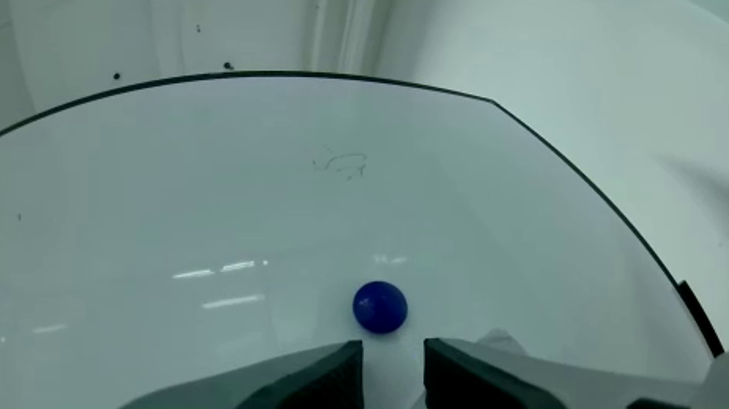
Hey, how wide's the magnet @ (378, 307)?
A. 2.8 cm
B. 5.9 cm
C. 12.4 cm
A

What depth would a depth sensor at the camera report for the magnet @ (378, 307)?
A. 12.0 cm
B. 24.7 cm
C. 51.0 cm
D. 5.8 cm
A

